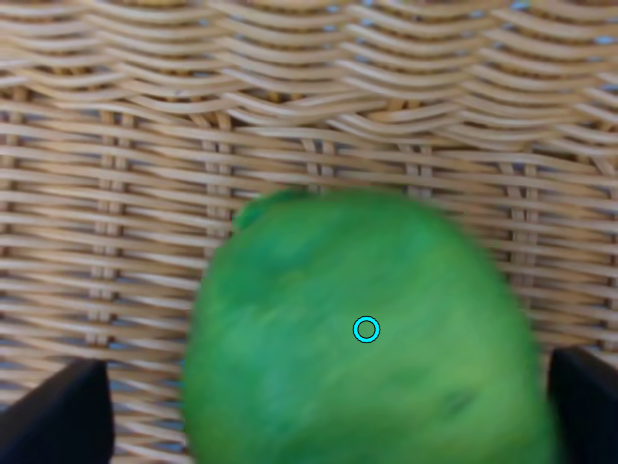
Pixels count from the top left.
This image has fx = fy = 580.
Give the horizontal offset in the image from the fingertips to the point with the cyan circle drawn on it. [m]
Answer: Right by 0.005m
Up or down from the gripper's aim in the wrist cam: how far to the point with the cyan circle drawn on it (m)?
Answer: Up by 0.024m
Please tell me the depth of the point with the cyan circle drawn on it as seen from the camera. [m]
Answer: 0.094m
